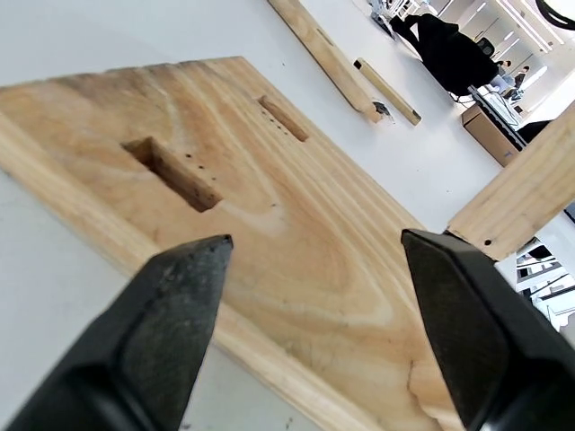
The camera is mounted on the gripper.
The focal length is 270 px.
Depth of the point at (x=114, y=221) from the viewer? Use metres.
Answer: 0.095 m
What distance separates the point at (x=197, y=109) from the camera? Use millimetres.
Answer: 145 mm
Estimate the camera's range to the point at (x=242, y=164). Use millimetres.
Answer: 141 mm
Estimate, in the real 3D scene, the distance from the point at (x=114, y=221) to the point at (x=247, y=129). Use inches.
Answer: 3.7 in
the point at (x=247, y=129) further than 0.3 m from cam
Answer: No
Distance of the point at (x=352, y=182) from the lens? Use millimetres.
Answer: 208 mm
